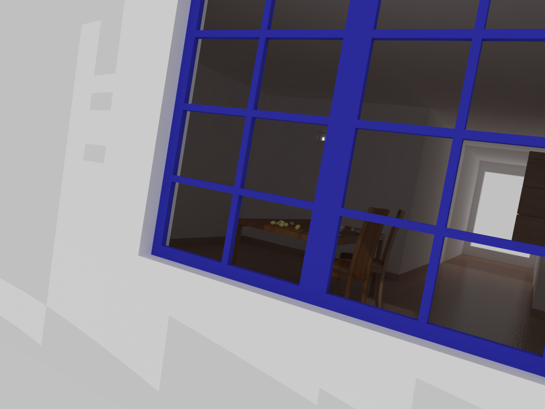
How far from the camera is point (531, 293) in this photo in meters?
7.75

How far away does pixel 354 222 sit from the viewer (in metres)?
7.11

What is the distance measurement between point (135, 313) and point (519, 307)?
229 inches

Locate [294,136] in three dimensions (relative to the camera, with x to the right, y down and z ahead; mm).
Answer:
(358, -1108, 7650)

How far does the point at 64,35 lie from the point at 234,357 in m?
1.88

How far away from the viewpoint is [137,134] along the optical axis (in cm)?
221

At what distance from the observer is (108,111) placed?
7.59ft

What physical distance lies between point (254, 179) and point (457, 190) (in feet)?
15.3

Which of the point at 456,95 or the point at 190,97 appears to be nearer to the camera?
the point at 190,97

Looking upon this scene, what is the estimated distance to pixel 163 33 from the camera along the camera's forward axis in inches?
84.7

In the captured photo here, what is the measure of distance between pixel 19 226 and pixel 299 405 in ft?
6.07

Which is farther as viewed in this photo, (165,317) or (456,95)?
(456,95)

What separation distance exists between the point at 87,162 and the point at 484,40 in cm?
185

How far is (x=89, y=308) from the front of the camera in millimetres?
2336

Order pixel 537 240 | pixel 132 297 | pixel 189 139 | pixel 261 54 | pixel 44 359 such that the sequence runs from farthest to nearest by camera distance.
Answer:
pixel 189 139, pixel 537 240, pixel 44 359, pixel 132 297, pixel 261 54

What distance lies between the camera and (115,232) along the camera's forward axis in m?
2.26

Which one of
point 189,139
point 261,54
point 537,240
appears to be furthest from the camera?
point 189,139

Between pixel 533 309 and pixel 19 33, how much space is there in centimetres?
615

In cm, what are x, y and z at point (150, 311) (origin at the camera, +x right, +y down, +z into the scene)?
(-55, 49, 214)

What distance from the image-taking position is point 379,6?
1.77m

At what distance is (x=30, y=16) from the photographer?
264 centimetres

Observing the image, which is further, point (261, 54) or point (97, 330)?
point (97, 330)

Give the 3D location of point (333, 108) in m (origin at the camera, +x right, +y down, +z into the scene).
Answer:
(0.24, -0.37, 1.82)
